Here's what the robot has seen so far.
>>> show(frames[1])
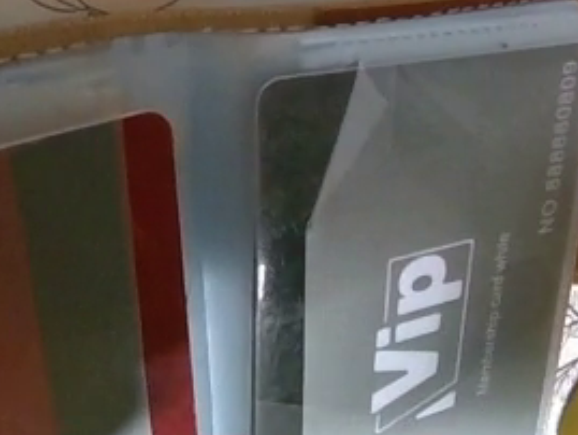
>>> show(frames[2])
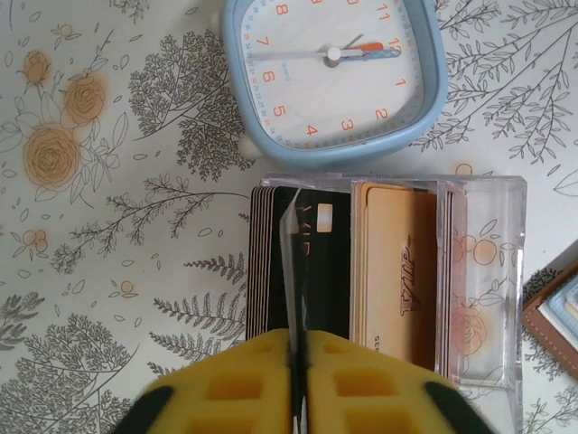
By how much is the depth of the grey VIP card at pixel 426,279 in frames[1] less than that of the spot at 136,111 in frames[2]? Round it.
8 centimeters
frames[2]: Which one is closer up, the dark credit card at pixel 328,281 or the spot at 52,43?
The dark credit card at pixel 328,281
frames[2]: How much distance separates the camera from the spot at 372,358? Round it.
7 centimeters
